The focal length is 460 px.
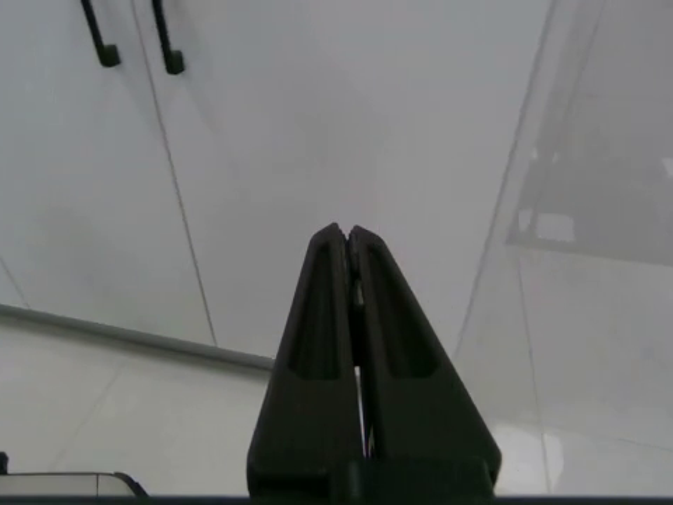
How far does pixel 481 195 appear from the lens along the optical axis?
0.508 meters

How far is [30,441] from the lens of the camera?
0.763 m

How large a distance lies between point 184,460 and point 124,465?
9.9cm

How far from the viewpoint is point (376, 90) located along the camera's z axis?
46.0 cm

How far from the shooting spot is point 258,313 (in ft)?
2.304

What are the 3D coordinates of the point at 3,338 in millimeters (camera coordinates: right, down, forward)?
(-696, 181, 926)

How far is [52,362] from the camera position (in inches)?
34.68

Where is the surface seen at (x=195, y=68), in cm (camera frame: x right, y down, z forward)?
(-14.9, -19.5, 48.0)

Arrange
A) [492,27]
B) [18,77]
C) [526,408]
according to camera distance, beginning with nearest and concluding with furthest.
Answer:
[492,27], [18,77], [526,408]

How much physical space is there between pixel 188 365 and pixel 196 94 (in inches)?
22.14

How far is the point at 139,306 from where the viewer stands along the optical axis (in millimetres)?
775

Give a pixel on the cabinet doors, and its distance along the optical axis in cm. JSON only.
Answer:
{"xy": [52, 155], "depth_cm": 61.0}

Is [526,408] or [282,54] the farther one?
[526,408]

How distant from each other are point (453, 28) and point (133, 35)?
328mm

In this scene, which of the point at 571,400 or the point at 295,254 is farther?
the point at 571,400

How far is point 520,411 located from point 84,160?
797 millimetres

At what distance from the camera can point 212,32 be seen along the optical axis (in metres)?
0.453

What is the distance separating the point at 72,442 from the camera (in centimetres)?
76.1
